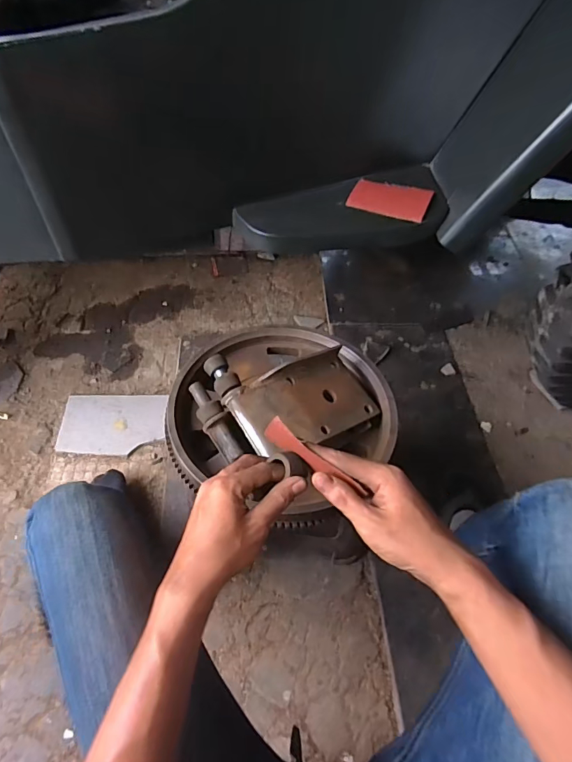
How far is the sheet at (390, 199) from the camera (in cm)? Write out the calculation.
Edges: (349, 193), (428, 208)
Real size ≈ 11.0 cm
Apparent size = √((428 − 349)² + (208 − 193)²) = 80 px
Focal length ≈ 440 px
Distance from the camera = focal length × real size ÷ apparent size = 440 × 11.0 ÷ 80 = 60.5 cm
